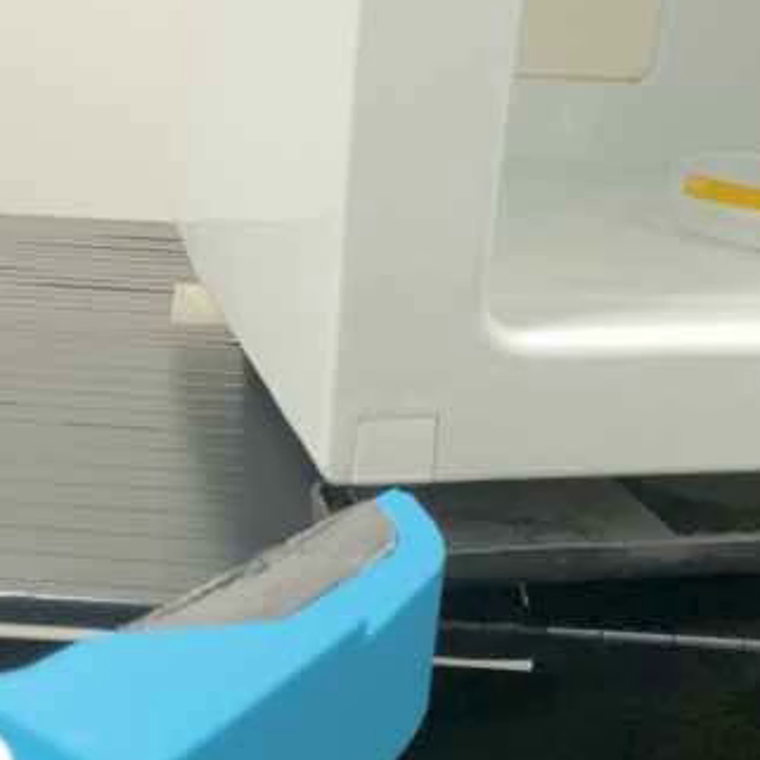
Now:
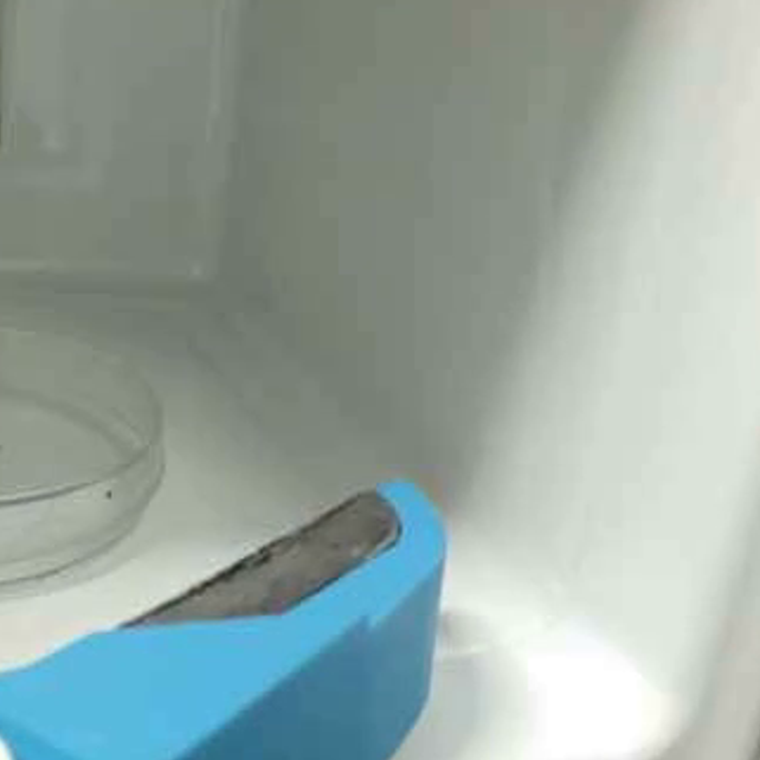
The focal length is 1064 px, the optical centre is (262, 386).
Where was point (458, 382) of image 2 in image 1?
out of view
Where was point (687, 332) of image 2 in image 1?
out of view
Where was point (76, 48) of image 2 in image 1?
out of view
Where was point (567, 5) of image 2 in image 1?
out of view
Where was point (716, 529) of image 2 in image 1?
out of view
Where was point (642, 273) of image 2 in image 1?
out of view
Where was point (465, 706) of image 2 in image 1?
out of view
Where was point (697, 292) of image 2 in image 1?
out of view
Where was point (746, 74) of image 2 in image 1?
out of view
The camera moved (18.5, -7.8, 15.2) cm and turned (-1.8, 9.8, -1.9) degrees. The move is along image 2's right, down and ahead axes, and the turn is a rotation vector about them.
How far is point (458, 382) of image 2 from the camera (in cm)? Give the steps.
Same point in image 1: out of view, so can't triangulate
Depth by eye ≈ 24.3 cm
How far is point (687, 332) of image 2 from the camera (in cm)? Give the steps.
Same point in image 1: out of view, so can't triangulate
Depth by eye ≈ 17.7 cm
